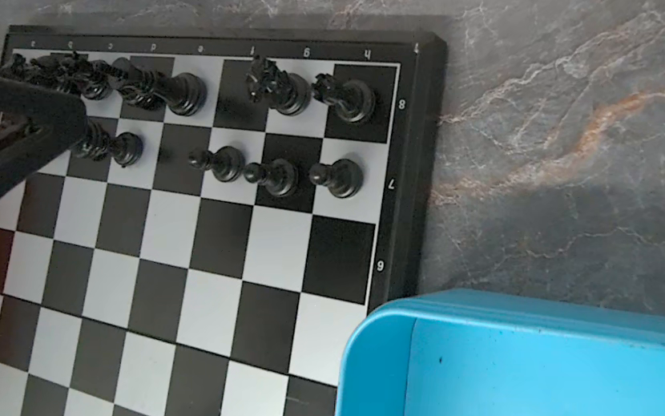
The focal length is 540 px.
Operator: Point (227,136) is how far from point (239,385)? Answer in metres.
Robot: About 0.105 metres.
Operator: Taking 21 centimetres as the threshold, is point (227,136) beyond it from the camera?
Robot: Yep.
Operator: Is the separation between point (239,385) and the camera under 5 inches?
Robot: Nope.
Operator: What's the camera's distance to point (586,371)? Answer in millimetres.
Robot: About 189 millimetres.
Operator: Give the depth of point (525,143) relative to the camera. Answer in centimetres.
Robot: About 20.9 centimetres.
